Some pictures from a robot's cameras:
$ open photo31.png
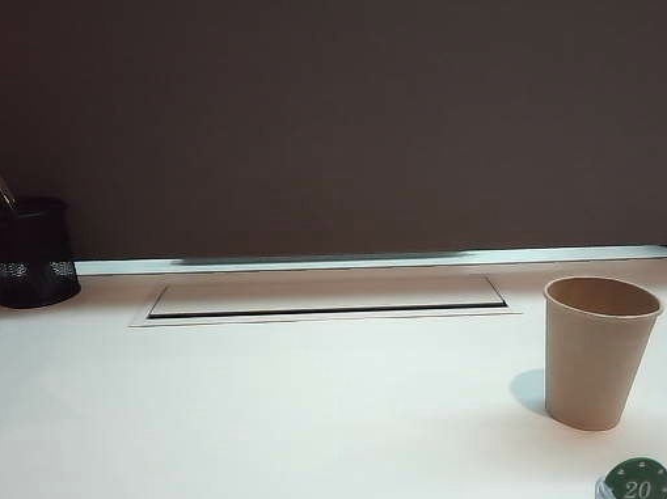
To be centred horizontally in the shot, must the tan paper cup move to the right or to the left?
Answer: left
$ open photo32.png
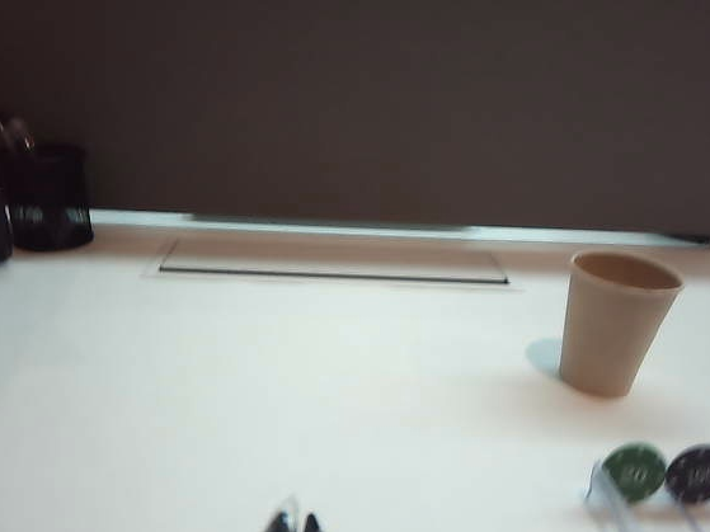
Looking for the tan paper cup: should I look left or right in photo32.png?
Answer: right
